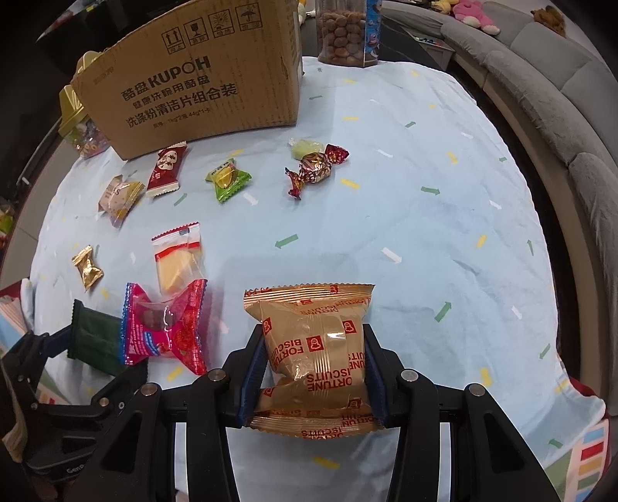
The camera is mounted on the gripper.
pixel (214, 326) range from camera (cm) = 14
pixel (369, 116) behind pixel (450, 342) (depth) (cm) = 8
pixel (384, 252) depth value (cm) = 15
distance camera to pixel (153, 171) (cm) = 18
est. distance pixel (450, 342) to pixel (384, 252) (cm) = 7
